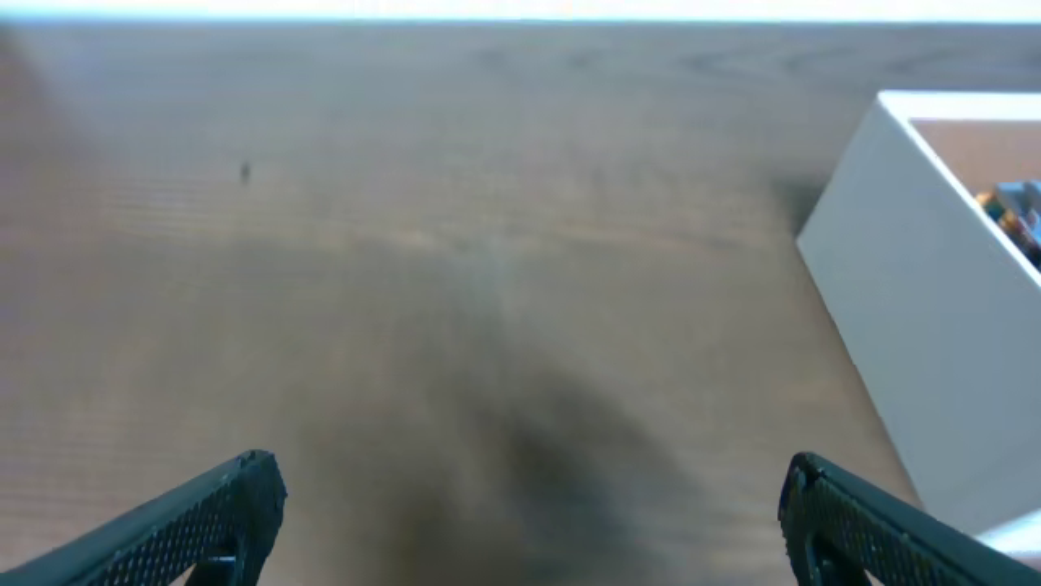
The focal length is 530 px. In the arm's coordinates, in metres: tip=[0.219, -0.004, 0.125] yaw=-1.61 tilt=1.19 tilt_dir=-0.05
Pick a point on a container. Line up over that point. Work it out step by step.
Container: at (911, 310)
Spot straight below the gripper: below the picture
Error right in the picture ≈ 0.175 m
Error up in the picture ≈ 0.113 m
Picture right, in the arm's axes = (cos(yaw), sin(yaw)) = (cos(-1.61), sin(-1.61)) = (-0.039, -0.999)
Picture up, in the arm's axes = (-sin(yaw), cos(yaw)) = (0.999, -0.039)
Move = error right × picture right + error up × picture up = 0.175 × (-0.039, -0.999) + 0.113 × (0.999, -0.039) = (0.106, -0.179) m
Goal = tip + move = (0.219, -0.004) + (0.106, -0.179) = (0.325, -0.183) m
Distance to move = √(0.106² + (-0.179)²) = 0.208 m
Lined up before moving (within 0.02 m)? 0.208 ≥ 0.02, so no
